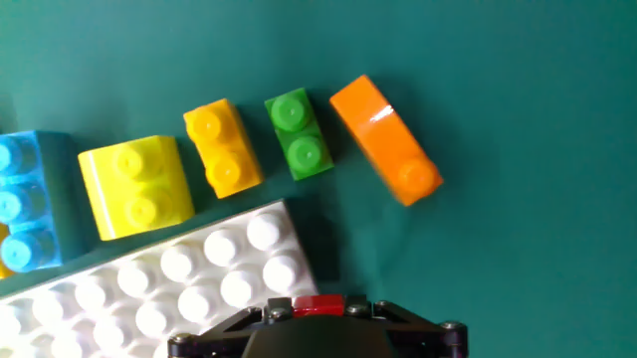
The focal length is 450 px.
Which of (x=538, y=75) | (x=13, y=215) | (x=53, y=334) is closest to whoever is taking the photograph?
(x=13, y=215)

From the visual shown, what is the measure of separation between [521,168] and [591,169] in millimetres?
56

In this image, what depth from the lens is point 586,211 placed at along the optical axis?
35.8 centimetres

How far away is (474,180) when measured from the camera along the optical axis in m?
0.35

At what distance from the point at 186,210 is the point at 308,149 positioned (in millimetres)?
102

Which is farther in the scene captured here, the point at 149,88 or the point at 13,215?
the point at 149,88

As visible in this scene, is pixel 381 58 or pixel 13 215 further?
pixel 381 58

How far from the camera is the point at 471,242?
357mm

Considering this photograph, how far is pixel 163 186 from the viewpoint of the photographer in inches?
12.17

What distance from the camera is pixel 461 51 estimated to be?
348mm

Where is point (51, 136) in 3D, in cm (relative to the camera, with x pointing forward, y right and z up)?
(32.7, -19.7, 3.5)

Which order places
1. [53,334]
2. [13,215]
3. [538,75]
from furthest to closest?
1. [538,75]
2. [53,334]
3. [13,215]

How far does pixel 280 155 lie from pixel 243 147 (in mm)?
46

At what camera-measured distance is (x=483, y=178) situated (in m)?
0.35

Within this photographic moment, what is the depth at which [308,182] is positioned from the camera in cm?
35.1

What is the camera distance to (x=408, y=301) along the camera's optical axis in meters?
0.36

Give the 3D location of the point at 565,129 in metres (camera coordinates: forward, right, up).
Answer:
(0.354, 0.191, 0.044)

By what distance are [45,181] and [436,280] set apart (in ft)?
0.97

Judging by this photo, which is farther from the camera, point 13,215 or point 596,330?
point 596,330

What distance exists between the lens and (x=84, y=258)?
349 millimetres

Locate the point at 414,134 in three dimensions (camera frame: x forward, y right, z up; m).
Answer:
(0.351, 0.072, 0.040)

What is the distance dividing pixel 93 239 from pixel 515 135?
0.34 meters

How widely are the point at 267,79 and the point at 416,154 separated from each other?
0.13 metres
